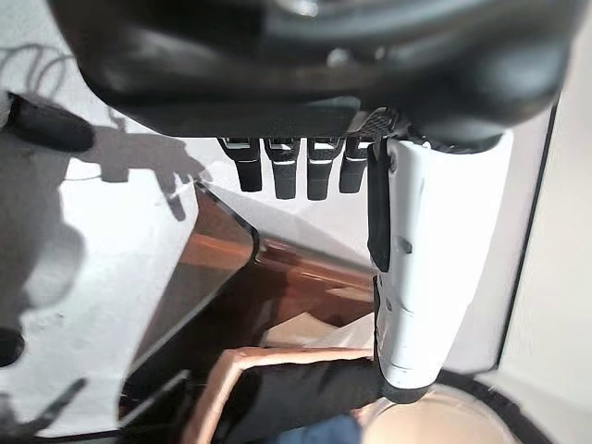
What's the 3D distance point (355,363) to point (568,379)? Use a full sentence.
The distance separating point (355,363) and point (568,379) is roughly 61.2 inches.
Estimate depth: point (92,203). Use a full sentence.
The camera's distance to point (92,203) comes out to 20.0 inches.
Who is nearer to the camera, point (54,146) or point (568,379)? Use a full sentence.
Of point (54,146) and point (568,379), the one in front from the camera's view is point (54,146).
Which one's nearer, point (502,333) or point (82,182)? Use a full sentence.
Out of point (502,333) and point (82,182), closest to the camera is point (82,182).
Point (355,363) — depth? Use a full sentence.
The range from the camera to point (355,363) is 15.1 inches.
Work out how far point (510,402) is from the camera's viewpoint. Use a full sentence.
Along the camera's viewing axis, point (510,402) is 19.7 inches out.
Report the point-to-point distance between point (510,402) and point (502,333). Use a full sentence.
A string stretched from point (510,402) to point (502,333) would measure 48.0 inches.
